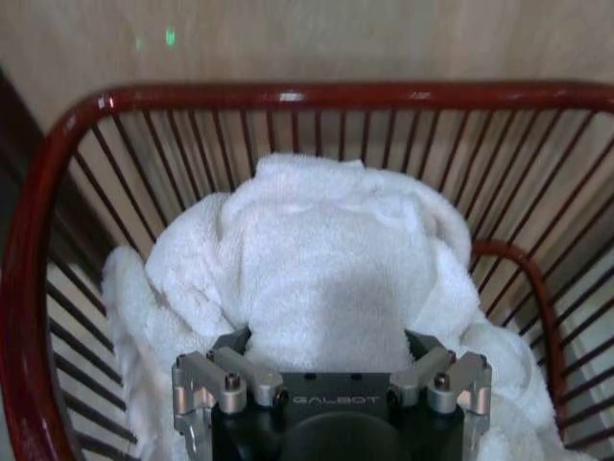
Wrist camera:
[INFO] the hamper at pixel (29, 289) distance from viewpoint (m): 0.147
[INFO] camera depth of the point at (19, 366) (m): 0.130
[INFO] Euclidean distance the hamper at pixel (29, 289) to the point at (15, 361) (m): 0.029
